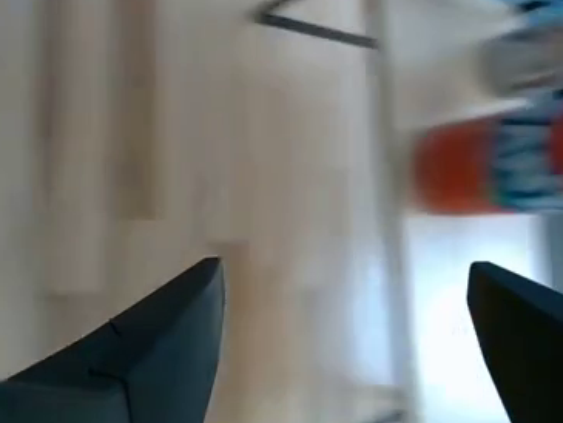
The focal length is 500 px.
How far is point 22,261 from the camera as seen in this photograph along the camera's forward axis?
0.330 m

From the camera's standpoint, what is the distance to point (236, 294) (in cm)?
42.4

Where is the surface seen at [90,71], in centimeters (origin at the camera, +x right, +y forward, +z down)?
(-13.6, 36.1, -10.0)

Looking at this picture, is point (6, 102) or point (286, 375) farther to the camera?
point (286, 375)

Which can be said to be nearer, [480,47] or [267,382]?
[480,47]

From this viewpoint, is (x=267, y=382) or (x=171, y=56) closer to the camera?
(x=171, y=56)

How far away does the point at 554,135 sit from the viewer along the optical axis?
0.832 feet

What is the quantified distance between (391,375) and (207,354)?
48.3 cm

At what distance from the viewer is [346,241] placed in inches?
19.85

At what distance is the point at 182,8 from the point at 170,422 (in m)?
0.391

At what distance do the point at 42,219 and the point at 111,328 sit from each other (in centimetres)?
29.5

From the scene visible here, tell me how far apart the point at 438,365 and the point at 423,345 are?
0.91 inches

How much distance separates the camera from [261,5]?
0.455 metres

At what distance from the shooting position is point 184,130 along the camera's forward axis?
15.88 inches

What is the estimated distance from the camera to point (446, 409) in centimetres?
34.8

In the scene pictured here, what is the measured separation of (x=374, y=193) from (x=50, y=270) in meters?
0.322

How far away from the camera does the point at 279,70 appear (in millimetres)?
464

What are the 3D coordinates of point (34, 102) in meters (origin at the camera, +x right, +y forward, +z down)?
(-0.163, 0.338, -0.073)

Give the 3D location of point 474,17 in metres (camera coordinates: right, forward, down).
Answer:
(0.161, 0.402, -0.162)

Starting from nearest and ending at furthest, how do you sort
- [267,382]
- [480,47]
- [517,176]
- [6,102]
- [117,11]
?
[517,176] → [6,102] → [117,11] → [480,47] → [267,382]

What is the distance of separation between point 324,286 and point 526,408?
0.402 metres

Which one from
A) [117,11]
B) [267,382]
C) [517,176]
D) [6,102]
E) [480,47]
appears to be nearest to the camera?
[517,176]

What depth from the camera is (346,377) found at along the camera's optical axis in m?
0.494
